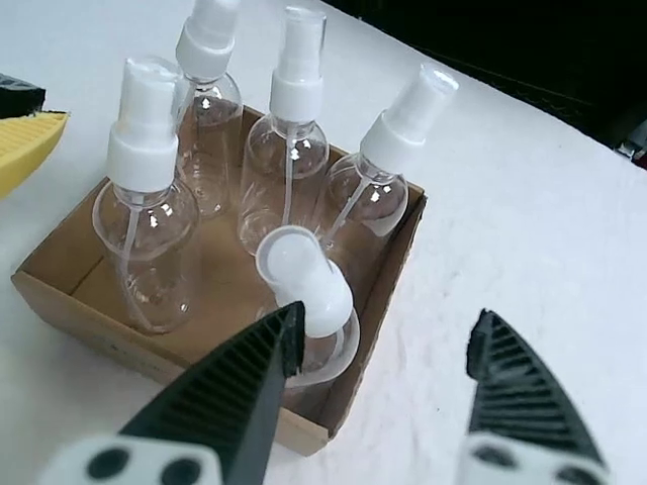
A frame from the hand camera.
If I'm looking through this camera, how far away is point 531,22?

46.1 cm.

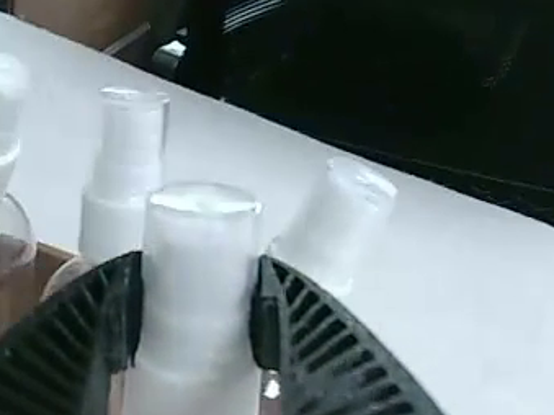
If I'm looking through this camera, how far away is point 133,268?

13.3 cm.

